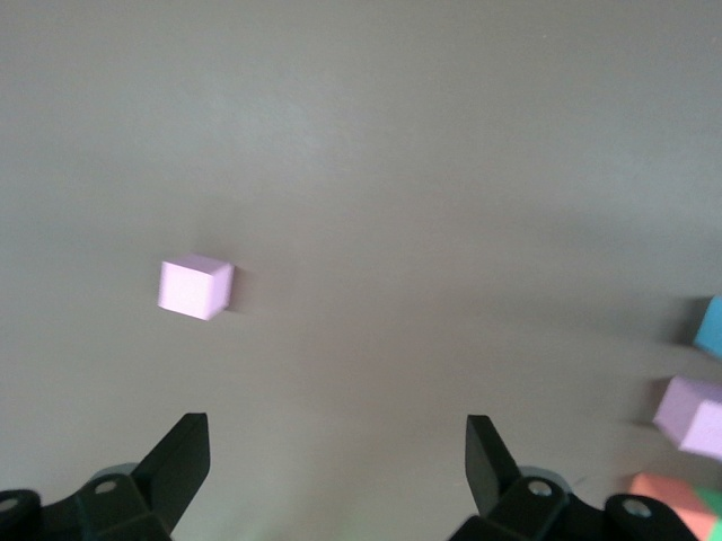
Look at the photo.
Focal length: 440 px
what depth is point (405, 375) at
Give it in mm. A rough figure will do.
585 millimeters
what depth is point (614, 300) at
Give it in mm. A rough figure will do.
527 millimeters
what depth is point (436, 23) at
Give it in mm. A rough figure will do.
481 millimeters
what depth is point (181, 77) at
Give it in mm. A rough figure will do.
530 millimeters
